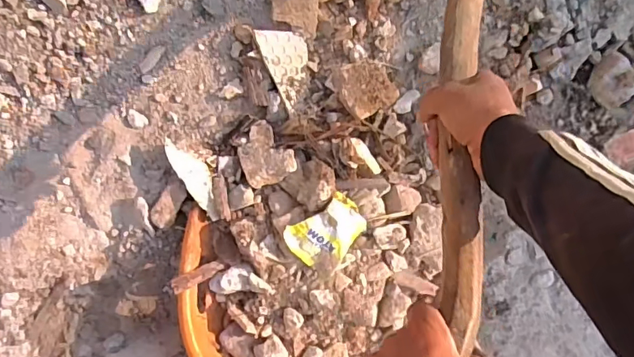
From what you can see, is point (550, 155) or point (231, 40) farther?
point (231, 40)

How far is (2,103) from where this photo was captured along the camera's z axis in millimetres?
731

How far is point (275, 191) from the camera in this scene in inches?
30.49

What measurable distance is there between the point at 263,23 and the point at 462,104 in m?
0.45

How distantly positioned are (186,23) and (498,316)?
0.73 m

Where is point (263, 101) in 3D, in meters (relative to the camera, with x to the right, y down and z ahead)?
(-0.083, -0.121, 0.774)

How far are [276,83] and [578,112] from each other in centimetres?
52.8

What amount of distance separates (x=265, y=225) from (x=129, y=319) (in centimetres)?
29.0

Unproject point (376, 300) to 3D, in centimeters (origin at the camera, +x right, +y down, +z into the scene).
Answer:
(9.2, 18.8, 76.3)

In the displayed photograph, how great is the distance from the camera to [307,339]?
0.77 m

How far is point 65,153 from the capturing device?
766 millimetres

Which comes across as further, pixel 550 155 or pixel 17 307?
pixel 17 307

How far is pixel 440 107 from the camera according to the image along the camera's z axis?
44.5cm

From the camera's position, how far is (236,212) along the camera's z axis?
0.77 metres

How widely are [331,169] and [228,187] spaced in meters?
0.16

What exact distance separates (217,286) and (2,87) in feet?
1.42

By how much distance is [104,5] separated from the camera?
2.422 ft

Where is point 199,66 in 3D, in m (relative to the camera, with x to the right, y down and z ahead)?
(-0.185, -0.176, 0.779)

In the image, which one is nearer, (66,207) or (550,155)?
(550,155)

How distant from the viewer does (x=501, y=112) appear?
405mm

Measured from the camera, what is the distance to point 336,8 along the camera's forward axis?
765 mm
